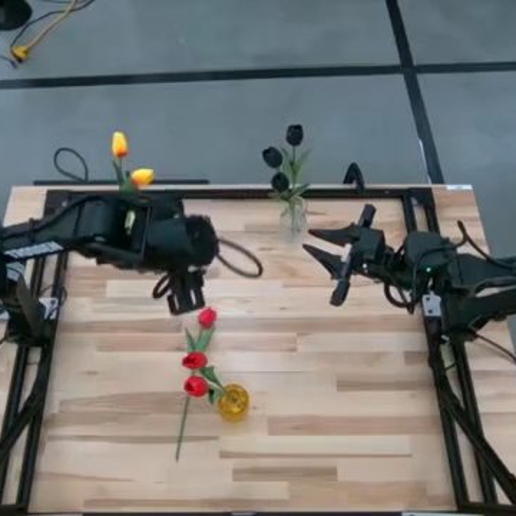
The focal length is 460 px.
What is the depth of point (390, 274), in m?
0.75
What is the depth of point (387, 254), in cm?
75.8
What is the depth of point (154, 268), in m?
0.63
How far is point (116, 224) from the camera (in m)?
0.54
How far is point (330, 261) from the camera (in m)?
0.77
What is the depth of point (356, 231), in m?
0.78
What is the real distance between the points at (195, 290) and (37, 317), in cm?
41.1
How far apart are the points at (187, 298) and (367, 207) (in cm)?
35.3
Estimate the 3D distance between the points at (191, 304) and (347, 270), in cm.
27.6
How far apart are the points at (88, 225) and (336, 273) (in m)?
0.42
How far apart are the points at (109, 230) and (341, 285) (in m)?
0.39
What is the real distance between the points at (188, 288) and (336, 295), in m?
0.24
